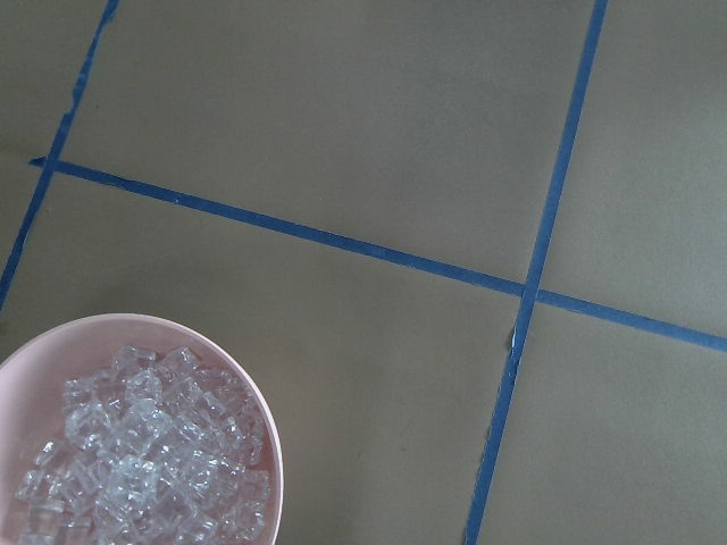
Input: Is the spot at (467, 455) nearer the camera than the spot at (262, 407), or is it the reverse? Reply in plain English.
Output: The spot at (262, 407) is closer.
Input: how far between the spot at (247, 263) and the spot at (467, 455)
Reply in plain English.
Output: Best guess: 22.3cm.
Input: Determine whether the spot at (362, 378) is located at a distance greater than 52cm from the camera.
Output: No
Input: Depth estimate for the spot at (70, 168), please. Reply in plain English.
Output: Depth: 43.4cm.
Input: From the camera's point of view, is the spot at (502, 400) more than 71cm away?
Output: No
